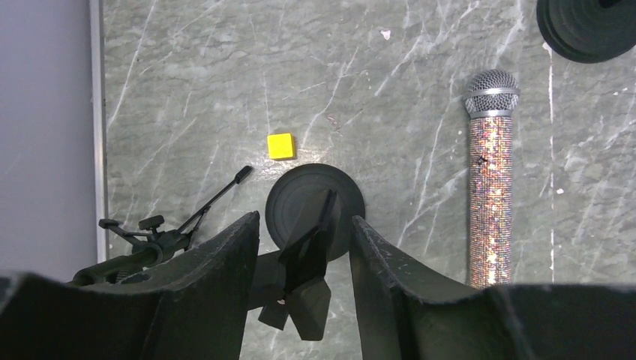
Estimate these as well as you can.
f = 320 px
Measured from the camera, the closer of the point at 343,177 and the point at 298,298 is the point at 298,298.
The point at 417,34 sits 36 cm from the camera.
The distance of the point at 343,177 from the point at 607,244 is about 30 cm.
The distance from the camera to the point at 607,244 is 35 cm.
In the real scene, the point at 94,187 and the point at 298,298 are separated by 38 cm, point to point.
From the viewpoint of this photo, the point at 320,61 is 36 cm away.
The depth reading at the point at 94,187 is 40 cm.
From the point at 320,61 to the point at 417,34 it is 11 cm.
